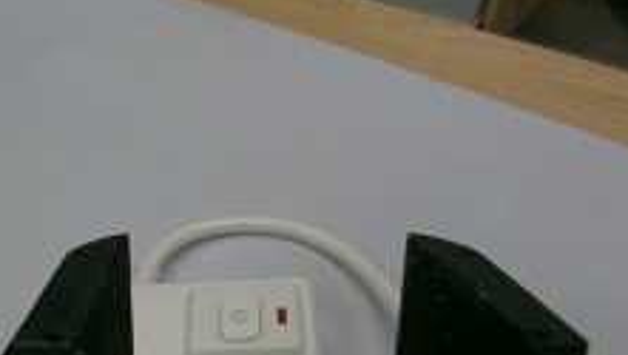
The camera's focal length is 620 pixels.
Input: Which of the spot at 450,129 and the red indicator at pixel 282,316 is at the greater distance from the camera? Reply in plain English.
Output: The more distant is the spot at 450,129.
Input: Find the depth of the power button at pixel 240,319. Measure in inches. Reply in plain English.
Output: Maybe 7.8 in.
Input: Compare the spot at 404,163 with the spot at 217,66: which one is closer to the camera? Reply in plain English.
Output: It's the spot at 404,163.
